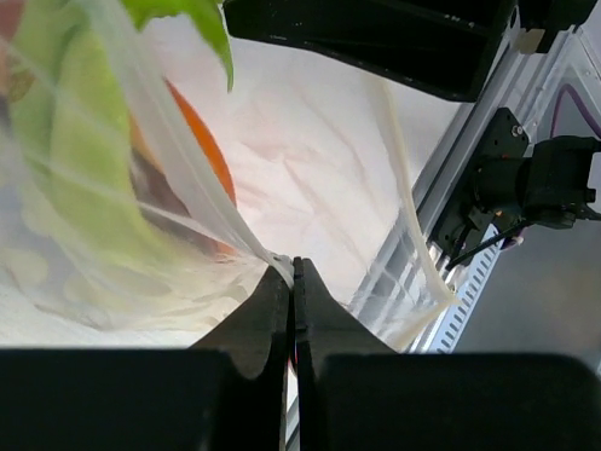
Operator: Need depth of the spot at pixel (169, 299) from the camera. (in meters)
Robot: That's 0.341 meters.
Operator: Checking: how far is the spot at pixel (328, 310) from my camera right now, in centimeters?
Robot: Close to 9.9 centimeters.
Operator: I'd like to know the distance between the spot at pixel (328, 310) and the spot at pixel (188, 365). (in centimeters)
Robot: Estimated: 6.8 centimeters.
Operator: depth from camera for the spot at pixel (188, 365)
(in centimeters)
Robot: It's roughly 3.3 centimeters from the lens.
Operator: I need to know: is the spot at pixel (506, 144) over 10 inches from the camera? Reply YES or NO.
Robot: YES.
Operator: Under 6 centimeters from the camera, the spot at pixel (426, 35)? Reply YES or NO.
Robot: NO.
